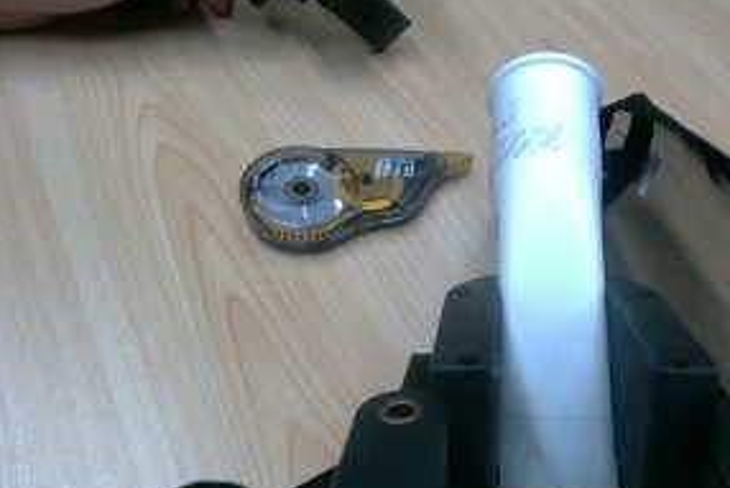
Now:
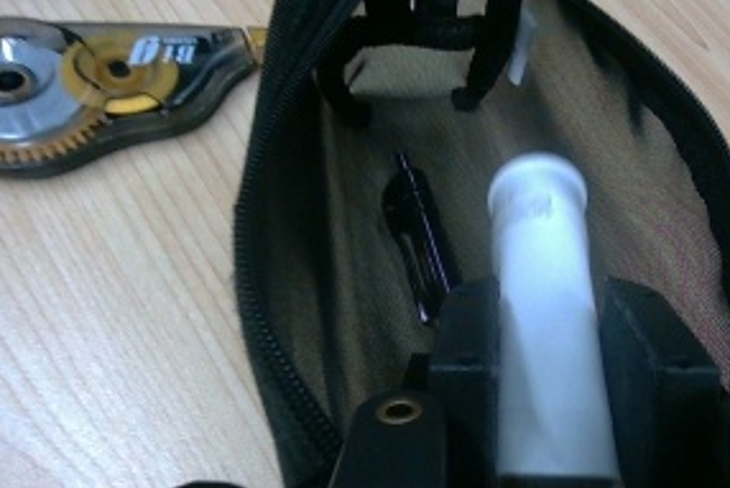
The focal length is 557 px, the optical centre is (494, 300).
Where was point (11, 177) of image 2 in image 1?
[294, 252]
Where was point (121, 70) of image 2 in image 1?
[368, 181]
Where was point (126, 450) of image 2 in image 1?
hidden
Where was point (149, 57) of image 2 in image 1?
[386, 172]
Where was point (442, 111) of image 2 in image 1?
hidden
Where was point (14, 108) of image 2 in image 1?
[304, 206]
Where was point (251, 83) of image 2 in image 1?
[443, 190]
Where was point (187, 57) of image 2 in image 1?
[410, 172]
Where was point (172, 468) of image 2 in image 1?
hidden
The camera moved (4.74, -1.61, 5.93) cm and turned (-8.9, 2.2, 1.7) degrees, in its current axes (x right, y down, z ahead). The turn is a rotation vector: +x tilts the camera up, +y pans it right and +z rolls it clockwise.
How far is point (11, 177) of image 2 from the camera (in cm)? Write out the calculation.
Same point in image 1: (294, 252)
Lens distortion: small
Without the rotation = (294, 252) rotated by (8.9, -2.2, -1.7) degrees = (261, 168)
Disparity in x = 261 - 11 = 250 px
Pixels from centre = 261 - 494 = -233 px
Depth = (focal length · move right - pixels from centre · move ahead) / disparity = (557 · 4.74 - (-233) · 5.93) / 250 = (2640.18 - (-1381.69)) / 250 = 4021.87 / 250 = 16.1 cm
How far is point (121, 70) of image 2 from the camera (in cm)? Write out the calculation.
Same point in image 1: (368, 181)
Lens distortion: small
Without the rotation = (368, 181) rotated by (8.9, -2.2, -1.7) degrees = (334, 89)
Disparity in x = 334 - 121 = 213 px
Pixels from centre = 334 - 494 = -160 px
Depth = (focal length · move right - pixels from centre · move ahead) / disparity = (557 · 4.74 - (-160) · 5.93) / 213 = (2640.18 - (-948.8)) / 213 = 3588.98 / 213 = 16.8 cm
